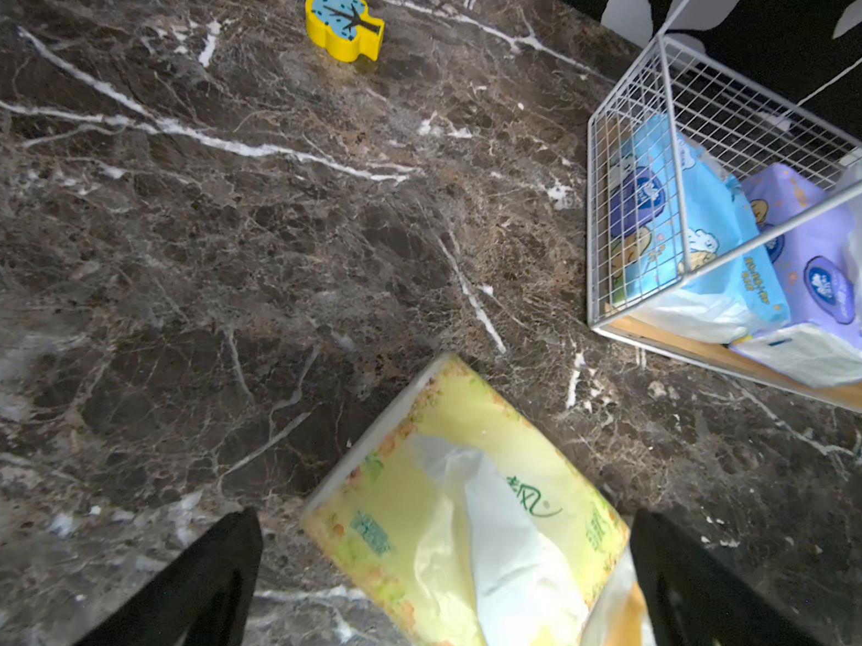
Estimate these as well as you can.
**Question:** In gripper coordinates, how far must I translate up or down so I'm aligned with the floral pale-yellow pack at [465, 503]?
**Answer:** 3.8 cm down

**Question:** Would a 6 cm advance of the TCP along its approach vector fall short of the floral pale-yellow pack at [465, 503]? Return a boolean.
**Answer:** false

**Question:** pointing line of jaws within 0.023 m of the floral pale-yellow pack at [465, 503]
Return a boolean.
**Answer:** false

